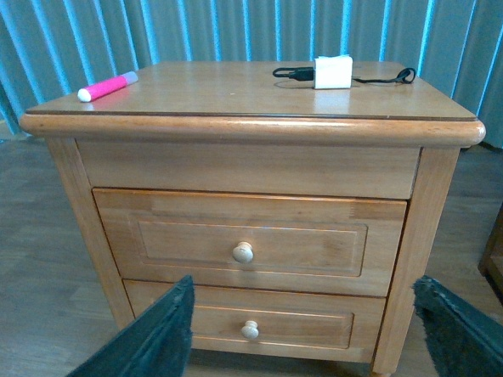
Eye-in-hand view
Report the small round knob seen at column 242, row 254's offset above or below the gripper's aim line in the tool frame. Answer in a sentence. The up/down move of the end effector in its own frame that lines it up with the small round knob seen at column 242, row 254 is 19.5 centimetres down.
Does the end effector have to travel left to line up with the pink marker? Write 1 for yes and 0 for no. 1
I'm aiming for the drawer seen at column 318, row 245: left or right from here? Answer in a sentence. For alignment with the drawer seen at column 318, row 245, the direction of travel is right.
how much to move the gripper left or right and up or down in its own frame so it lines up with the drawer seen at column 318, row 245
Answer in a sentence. To center the drawer seen at column 318, row 245 on the tool axis, the gripper moves 4.8 centimetres right and 18.2 centimetres down.
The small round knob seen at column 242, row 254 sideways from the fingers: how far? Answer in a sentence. In the left-right direction, the small round knob seen at column 242, row 254 is displaced from the claw by 4.6 centimetres left.
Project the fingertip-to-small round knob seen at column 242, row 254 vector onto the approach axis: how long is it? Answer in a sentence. Along the tool axis, the small round knob seen at column 242, row 254 sits beyond the tool tip by 26.5 centimetres.
